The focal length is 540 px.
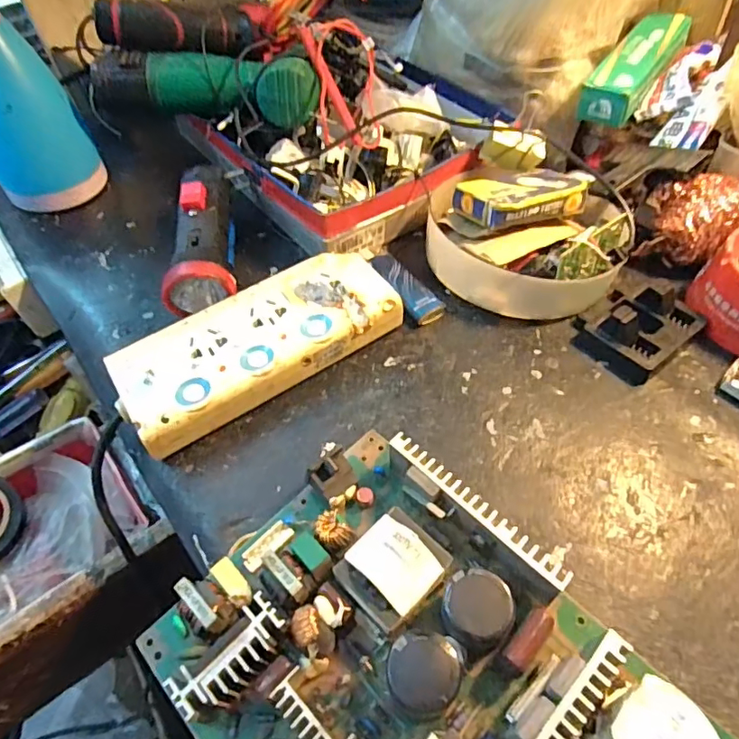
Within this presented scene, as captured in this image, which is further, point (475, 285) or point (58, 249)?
point (58, 249)

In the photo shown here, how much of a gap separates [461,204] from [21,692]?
1.442 ft

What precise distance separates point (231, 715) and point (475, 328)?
0.253 meters

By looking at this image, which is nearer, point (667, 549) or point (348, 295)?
point (667, 549)

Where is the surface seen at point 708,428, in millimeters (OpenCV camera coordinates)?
(194, 33, 314)

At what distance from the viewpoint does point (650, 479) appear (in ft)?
0.970

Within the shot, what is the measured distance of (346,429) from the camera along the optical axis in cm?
31.8

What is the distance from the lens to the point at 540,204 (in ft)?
1.168

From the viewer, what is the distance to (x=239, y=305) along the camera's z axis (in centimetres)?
34.0

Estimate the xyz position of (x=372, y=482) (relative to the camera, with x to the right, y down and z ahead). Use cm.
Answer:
(0.1, 6.1, 29.6)

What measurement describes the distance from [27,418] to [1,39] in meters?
0.296

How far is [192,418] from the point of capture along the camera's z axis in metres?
0.298

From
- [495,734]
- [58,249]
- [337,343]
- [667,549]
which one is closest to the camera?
[495,734]

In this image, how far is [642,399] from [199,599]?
0.873 ft

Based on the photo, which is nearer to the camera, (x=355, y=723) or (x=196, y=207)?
(x=355, y=723)

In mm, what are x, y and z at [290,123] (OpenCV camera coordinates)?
(-61, -188, 404)

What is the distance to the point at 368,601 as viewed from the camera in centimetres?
23.7

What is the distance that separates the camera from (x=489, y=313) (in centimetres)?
37.0

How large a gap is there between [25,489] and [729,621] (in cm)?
46.2

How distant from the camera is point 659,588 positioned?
262 millimetres

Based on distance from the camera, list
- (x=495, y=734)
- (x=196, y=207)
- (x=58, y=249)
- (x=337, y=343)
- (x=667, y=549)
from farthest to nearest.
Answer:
(x=58, y=249)
(x=196, y=207)
(x=337, y=343)
(x=667, y=549)
(x=495, y=734)

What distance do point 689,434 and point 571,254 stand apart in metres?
0.126

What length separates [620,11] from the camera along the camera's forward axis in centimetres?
40.2
